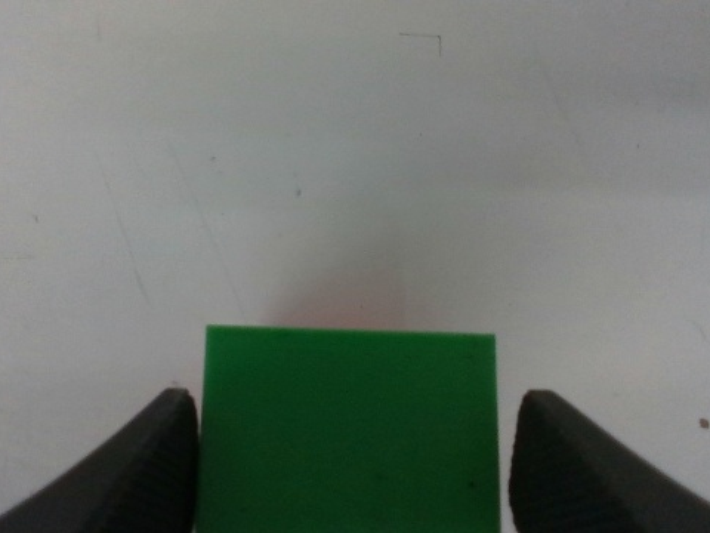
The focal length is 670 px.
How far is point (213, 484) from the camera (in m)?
0.11
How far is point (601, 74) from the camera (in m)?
0.23
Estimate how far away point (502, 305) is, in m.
0.21
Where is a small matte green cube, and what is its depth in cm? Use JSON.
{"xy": [351, 413], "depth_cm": 11.3}
